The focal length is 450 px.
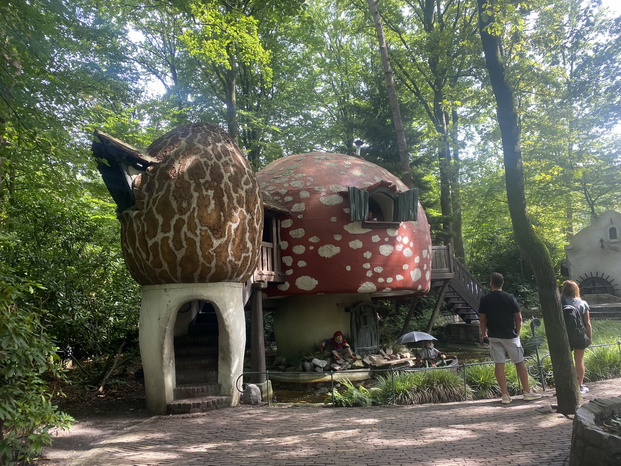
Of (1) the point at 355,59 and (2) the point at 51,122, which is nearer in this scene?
(2) the point at 51,122

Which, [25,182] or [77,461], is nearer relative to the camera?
[77,461]

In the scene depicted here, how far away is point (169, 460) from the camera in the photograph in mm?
4965

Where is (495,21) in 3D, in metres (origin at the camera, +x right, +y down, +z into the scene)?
(2.70, -3.08, 6.52)

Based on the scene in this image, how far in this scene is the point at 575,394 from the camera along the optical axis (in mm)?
5738

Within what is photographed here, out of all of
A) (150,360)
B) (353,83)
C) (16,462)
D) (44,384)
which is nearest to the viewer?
(16,462)

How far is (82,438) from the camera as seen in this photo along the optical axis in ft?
19.9

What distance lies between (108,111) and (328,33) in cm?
1927

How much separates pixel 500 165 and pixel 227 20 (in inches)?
732

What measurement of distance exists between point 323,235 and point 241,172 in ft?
11.3

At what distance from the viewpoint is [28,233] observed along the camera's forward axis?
346 inches

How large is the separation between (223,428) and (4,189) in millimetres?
5438

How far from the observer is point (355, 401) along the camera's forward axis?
26.6 feet

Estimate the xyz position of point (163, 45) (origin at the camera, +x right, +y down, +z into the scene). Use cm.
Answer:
(-791, -1006, 2405)

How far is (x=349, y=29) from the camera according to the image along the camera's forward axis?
26531mm

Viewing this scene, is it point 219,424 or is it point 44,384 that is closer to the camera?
point 44,384

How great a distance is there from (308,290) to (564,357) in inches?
261

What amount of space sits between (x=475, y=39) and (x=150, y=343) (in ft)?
32.8

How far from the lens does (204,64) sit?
72.6 ft

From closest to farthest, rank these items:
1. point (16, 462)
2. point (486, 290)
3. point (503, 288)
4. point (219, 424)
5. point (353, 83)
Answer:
1. point (16, 462)
2. point (219, 424)
3. point (486, 290)
4. point (503, 288)
5. point (353, 83)

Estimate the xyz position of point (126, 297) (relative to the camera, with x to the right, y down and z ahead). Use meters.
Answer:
(-4.19, 1.46, 10.17)

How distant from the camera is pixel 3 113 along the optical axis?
18.2 feet

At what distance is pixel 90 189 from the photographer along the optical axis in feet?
29.1
